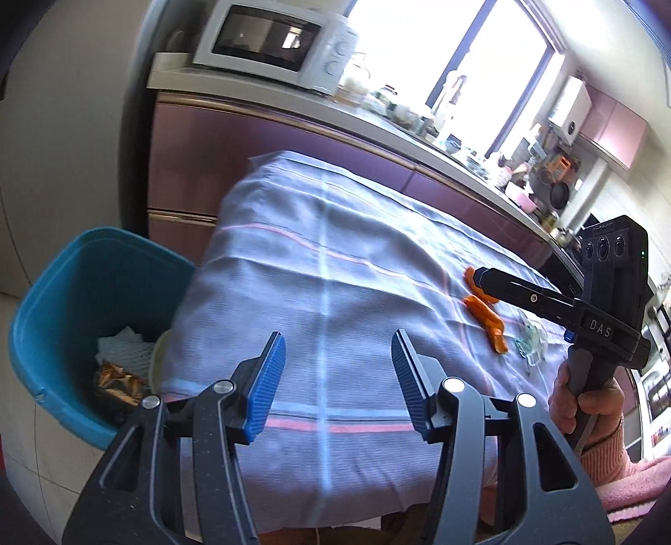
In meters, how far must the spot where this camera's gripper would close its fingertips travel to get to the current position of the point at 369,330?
0.073

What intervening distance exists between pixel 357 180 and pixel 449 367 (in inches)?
12.77

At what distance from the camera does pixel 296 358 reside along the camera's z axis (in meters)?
0.154

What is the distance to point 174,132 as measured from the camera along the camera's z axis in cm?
44.1

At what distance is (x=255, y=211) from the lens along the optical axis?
0.241 metres

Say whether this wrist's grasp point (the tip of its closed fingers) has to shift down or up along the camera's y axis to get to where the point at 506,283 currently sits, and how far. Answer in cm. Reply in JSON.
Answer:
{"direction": "up", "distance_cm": 2.7}

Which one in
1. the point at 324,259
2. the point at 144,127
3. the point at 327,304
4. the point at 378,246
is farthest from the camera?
the point at 144,127

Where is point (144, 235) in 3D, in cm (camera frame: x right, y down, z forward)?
(-57.9, -10.5, 60.8)

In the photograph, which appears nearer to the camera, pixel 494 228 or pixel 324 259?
pixel 324 259

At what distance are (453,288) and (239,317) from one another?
10.18 inches

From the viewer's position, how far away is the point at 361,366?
0.171m

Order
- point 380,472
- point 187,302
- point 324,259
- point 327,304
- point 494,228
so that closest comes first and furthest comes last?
point 380,472
point 187,302
point 327,304
point 324,259
point 494,228

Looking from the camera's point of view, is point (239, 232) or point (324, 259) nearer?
point (239, 232)

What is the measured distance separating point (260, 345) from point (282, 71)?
746 mm

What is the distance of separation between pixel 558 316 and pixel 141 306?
0.422 meters

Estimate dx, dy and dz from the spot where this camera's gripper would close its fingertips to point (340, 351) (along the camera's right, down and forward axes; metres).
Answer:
(0.002, 0.021, 0.042)

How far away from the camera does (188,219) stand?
61.9cm

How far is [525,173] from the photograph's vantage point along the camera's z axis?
1429mm

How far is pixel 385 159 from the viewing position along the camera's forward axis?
2.167 feet

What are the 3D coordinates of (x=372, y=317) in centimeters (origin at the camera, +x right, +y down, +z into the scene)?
(2.7, 3.8, 20.6)

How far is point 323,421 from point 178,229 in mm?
695

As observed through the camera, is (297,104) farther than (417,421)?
Yes

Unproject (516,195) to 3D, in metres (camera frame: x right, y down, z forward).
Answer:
(1.118, -0.472, 1.296)

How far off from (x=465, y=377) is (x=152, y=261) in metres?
0.334

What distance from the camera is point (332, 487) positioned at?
0.103m

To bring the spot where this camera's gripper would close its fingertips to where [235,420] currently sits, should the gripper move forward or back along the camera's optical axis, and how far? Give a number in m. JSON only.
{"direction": "back", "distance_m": 0.066}

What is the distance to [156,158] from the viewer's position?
0.467 m
